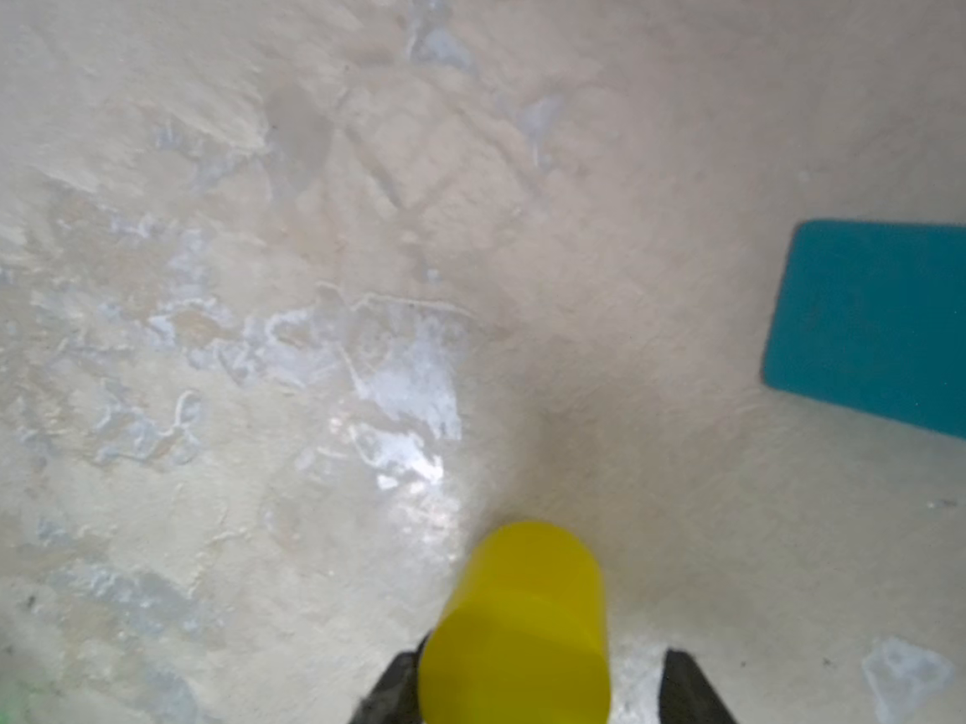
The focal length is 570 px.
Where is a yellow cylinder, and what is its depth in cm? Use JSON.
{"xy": [515, 654], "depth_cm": 8.3}
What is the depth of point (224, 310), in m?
0.12
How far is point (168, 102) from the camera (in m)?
0.11
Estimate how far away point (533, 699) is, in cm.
8.3
